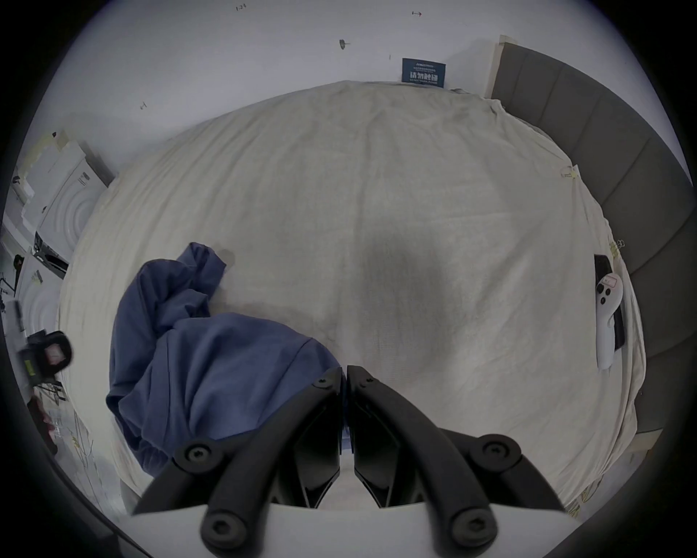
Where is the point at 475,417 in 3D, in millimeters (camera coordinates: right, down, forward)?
(116, 127, 139)

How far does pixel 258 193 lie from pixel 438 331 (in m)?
0.287

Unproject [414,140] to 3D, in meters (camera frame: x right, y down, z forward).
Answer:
(0.111, -0.237, 0.291)

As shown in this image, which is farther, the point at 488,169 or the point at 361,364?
the point at 488,169

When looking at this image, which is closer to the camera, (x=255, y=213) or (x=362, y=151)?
(x=255, y=213)

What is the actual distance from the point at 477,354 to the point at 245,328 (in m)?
0.212

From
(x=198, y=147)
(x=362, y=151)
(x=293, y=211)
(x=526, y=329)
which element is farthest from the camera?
(x=198, y=147)

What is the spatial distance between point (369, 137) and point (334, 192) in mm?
155

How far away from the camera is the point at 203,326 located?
15.6 centimetres

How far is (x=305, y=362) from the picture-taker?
0.153 meters

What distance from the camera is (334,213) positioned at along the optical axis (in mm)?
234

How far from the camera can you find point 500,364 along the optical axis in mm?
153

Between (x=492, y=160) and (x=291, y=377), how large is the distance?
16.67 inches

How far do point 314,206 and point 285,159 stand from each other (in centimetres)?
13.8

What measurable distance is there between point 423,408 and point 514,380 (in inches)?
3.94

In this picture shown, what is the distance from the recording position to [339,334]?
0.593 ft

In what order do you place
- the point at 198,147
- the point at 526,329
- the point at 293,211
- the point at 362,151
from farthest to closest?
the point at 198,147 > the point at 362,151 > the point at 293,211 > the point at 526,329

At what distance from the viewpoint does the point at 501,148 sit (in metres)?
0.277

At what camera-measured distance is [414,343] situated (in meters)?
0.172

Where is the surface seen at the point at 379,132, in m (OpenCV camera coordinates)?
(0.055, -0.267, 0.311)

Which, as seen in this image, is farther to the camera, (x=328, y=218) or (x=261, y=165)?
(x=261, y=165)

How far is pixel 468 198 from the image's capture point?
229 millimetres

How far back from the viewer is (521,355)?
0.499ft
